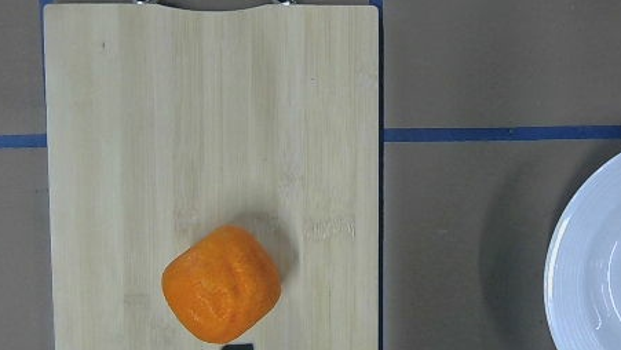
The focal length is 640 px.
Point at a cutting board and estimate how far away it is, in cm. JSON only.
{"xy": [194, 121], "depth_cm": 46.8}
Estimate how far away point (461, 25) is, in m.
0.47
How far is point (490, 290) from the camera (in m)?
0.49
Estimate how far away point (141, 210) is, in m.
0.47
